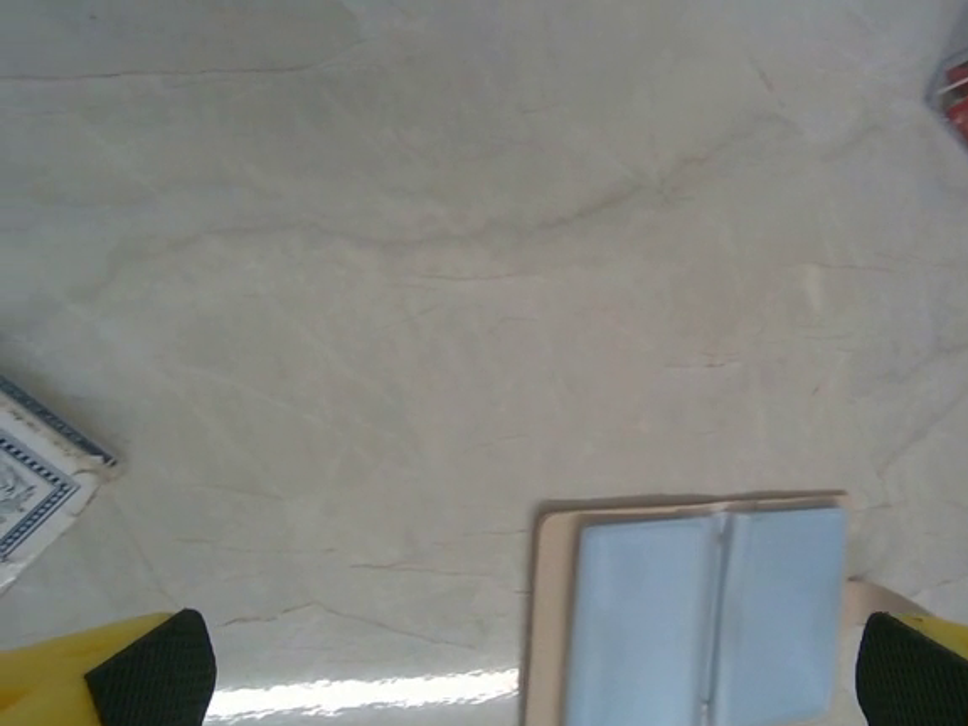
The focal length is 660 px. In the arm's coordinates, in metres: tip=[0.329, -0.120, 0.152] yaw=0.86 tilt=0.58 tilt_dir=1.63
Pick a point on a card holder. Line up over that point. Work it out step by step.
Card holder: pixel (704, 615)
Where the gripper would land: (355, 486)
Offset right in the picture: about 0.137 m
Offset up in the picture: about -0.064 m
Picture right, in the arm's axes = (cos(yaw), sin(yaw)) = (cos(0.86), sin(0.86)) = (0.652, 0.758)
Picture up, in the arm's axes = (-sin(yaw), cos(yaw)) = (-0.758, 0.652)
Move = offset right * picture right + offset up * picture up = 0.137 * (0.652, 0.758) + (-0.064) * (-0.758, 0.652) = (0.138, 0.062) m
Goal = tip + move = (0.329, -0.120) + (0.138, 0.062) = (0.467, -0.058) m
Length of the move = sqrt(0.138^2 + 0.062^2) = 0.151 m
Lined up before moving (within 0.02 m)? 0.151 >= 0.02, so no
